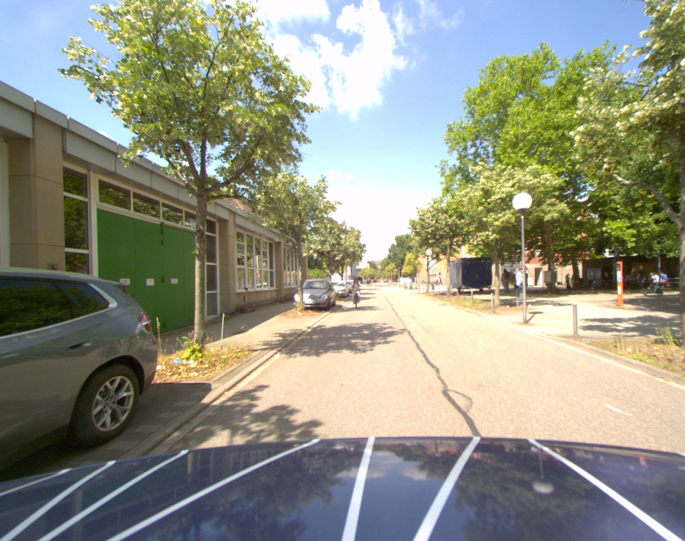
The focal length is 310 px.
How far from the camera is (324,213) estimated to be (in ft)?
45.7

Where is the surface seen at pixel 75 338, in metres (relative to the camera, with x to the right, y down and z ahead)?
(-2.37, 0.62, 3.03)

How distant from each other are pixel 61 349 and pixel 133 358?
76 cm

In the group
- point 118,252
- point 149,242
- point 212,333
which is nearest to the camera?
point 118,252

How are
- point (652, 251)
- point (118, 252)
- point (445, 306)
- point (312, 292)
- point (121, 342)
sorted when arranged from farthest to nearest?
point (652, 251) > point (445, 306) > point (312, 292) > point (118, 252) > point (121, 342)

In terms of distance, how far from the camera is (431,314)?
1369 cm

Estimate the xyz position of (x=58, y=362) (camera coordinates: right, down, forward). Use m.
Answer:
(-2.30, 0.76, 2.76)

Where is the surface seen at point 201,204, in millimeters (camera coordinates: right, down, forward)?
(-2497, -1175, 5944)

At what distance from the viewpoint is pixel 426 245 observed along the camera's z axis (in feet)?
83.2

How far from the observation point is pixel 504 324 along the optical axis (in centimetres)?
992

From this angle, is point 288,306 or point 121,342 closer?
point 121,342

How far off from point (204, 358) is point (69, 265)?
4246 millimetres

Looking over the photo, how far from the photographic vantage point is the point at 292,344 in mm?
8094

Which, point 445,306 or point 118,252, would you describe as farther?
point 445,306

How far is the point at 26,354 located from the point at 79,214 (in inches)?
261

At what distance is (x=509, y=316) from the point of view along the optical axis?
1154 centimetres

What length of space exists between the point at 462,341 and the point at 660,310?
30.4 feet

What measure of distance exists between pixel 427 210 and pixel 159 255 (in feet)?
56.7

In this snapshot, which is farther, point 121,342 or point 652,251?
point 652,251

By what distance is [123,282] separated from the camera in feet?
29.1

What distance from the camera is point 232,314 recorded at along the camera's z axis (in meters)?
13.9

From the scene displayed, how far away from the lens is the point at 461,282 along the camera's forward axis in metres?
25.1

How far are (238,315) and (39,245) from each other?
923cm
